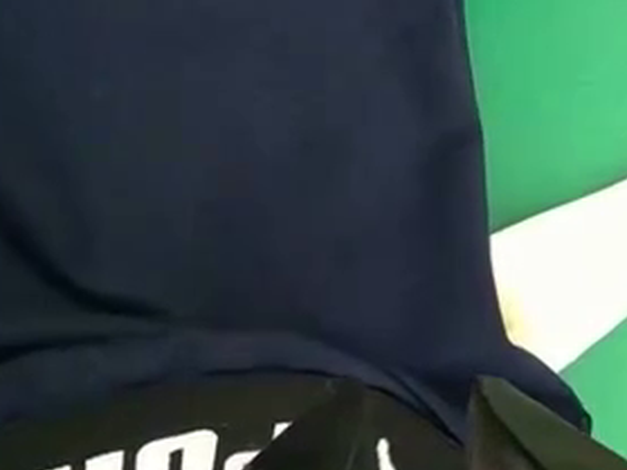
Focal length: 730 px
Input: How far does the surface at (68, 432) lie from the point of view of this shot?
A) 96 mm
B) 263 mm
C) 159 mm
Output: C
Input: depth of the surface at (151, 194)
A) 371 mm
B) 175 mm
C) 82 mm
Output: B
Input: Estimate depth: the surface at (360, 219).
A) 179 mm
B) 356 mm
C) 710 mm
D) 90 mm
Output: A
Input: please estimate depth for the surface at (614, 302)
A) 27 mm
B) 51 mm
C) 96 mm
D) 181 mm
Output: D
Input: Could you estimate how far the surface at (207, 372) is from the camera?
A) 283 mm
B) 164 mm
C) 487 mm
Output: B
